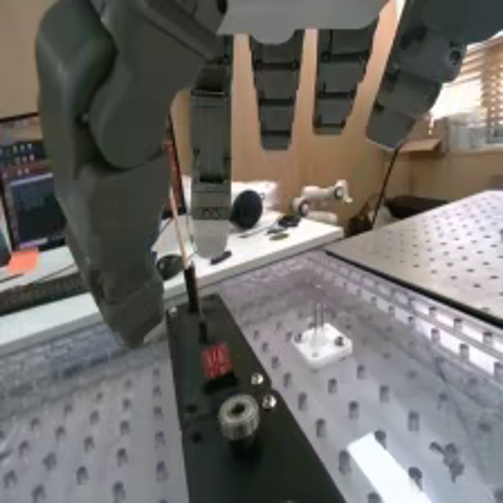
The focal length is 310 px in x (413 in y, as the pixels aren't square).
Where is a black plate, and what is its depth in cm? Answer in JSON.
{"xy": [212, 459], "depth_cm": 17.4}
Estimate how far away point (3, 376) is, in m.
0.330
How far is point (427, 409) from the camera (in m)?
0.184
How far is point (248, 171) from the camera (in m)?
2.565
